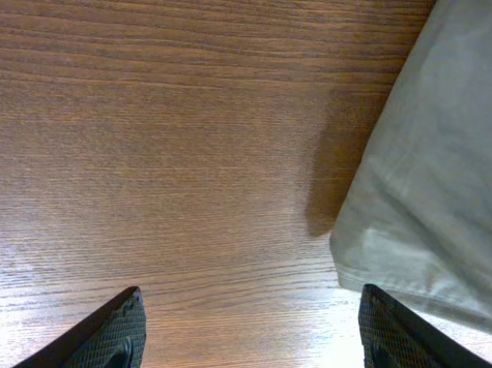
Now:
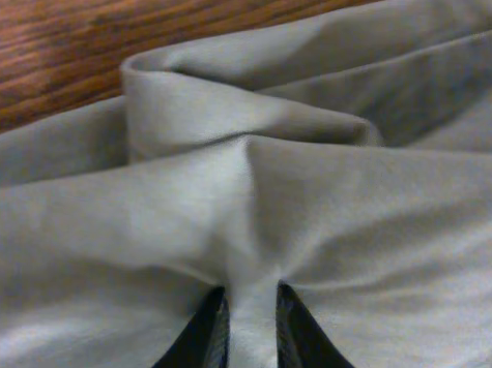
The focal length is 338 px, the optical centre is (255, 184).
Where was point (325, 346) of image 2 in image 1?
on the gripper
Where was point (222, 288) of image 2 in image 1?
on the gripper
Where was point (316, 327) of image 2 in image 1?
on the gripper
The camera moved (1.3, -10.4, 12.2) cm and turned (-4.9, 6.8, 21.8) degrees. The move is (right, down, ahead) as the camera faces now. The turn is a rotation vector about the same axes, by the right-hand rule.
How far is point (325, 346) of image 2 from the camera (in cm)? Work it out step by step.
In image 1: it moves with the camera, so can't triangulate
Depth by eye ≈ 6.2 cm
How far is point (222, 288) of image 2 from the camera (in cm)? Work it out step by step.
In image 1: it moves with the camera, so can't triangulate
Depth by eye ≈ 9.0 cm
